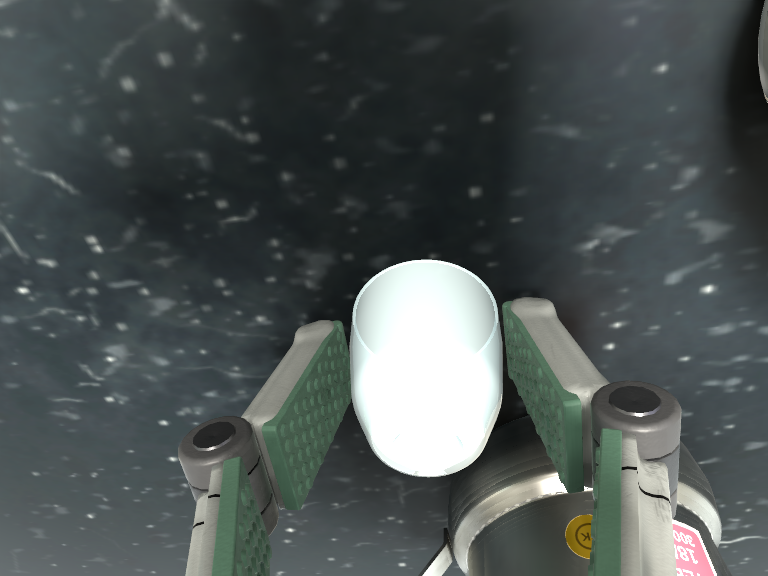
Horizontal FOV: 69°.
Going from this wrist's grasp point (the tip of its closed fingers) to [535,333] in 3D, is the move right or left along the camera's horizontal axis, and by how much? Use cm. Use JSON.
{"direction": "right", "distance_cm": 2.5}

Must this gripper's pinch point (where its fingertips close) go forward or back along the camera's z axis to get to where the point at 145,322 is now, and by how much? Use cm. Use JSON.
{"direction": "forward", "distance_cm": 2.5}

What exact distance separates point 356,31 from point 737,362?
15.4 centimetres

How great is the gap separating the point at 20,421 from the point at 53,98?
136 mm

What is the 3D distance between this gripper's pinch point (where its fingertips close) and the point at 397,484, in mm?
90

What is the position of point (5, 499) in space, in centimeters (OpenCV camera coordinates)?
(-16.7, 9.3, 24.6)

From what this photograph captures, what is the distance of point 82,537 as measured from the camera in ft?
0.859

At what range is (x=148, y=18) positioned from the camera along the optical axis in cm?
12.8

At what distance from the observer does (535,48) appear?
0.127 metres

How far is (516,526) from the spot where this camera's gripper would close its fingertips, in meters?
0.060

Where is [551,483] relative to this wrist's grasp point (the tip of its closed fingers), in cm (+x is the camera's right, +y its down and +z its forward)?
(3.9, 3.8, 1.4)

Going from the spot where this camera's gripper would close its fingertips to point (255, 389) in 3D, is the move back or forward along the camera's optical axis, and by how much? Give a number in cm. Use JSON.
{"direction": "forward", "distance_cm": 4.1}

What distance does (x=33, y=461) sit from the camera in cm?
22.9

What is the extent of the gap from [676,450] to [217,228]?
0.125 m

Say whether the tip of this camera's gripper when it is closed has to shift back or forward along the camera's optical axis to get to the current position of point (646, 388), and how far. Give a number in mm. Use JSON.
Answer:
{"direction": "back", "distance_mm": 47}

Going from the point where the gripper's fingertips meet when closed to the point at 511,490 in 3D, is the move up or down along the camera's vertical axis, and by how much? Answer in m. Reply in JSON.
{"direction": "down", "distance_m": 0.042}

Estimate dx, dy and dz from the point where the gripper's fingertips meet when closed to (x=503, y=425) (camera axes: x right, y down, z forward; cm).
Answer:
(3.0, 2.7, 3.8)

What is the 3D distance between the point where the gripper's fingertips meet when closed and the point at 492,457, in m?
0.052

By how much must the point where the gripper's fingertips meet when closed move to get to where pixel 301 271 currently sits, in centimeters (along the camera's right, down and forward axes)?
(-3.6, -2.6, 1.0)

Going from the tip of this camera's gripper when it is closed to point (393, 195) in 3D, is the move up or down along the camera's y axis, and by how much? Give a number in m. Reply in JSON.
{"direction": "up", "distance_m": 0.046}
